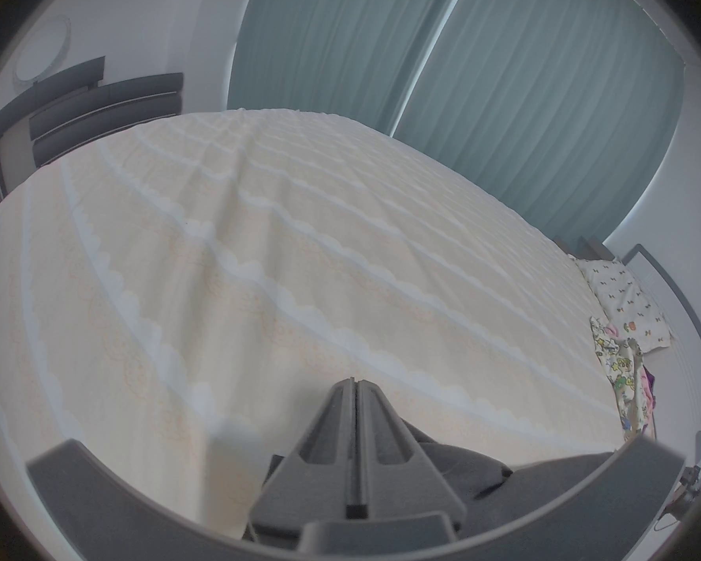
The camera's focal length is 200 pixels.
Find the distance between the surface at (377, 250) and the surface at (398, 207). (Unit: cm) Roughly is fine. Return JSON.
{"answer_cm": 13}
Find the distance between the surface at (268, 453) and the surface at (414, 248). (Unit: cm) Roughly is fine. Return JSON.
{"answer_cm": 22}
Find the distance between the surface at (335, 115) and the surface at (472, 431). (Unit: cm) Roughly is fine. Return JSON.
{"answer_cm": 122}
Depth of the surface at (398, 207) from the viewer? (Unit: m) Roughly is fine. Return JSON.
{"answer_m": 0.29}
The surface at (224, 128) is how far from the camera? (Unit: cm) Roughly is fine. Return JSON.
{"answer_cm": 32}
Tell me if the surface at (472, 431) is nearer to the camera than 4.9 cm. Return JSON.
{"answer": false}
